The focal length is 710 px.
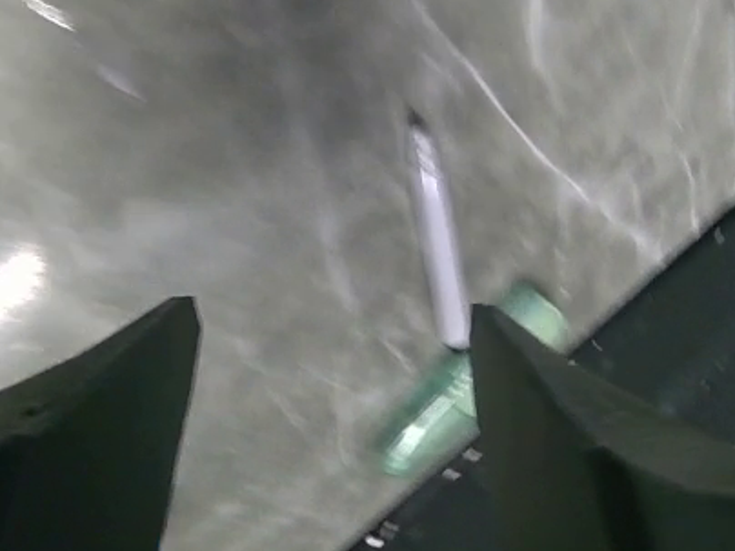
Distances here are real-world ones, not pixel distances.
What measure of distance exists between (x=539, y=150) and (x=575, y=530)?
0.578 feet

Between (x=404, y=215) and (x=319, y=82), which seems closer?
(x=319, y=82)

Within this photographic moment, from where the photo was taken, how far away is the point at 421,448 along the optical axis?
265 mm

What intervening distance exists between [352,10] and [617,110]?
103mm

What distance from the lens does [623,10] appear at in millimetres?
225

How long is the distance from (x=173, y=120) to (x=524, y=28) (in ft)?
0.359

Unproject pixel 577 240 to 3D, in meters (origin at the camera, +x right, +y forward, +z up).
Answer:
(0.077, 0.260, 0.013)

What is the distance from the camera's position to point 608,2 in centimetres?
22.1

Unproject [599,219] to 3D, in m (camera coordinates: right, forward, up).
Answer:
(0.084, 0.259, 0.021)

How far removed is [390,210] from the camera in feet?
0.743

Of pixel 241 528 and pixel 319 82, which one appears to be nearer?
pixel 319 82

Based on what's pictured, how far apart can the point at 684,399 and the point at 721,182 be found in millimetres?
99

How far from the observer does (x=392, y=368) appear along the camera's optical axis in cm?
25.5

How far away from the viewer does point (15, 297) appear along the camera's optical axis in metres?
0.197

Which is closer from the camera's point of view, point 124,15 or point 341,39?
point 124,15

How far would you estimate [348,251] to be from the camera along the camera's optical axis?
0.228m

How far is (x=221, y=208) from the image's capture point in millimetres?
206

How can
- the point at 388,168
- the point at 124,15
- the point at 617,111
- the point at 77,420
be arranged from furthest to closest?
the point at 617,111
the point at 388,168
the point at 124,15
the point at 77,420

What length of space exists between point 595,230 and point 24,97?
0.632 ft

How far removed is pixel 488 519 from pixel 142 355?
0.227 meters

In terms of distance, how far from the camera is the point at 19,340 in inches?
7.97

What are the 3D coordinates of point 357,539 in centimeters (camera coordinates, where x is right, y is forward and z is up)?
(-0.4, 28.7, -10.4)

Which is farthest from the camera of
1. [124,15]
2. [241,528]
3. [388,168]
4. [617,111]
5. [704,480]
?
[241,528]
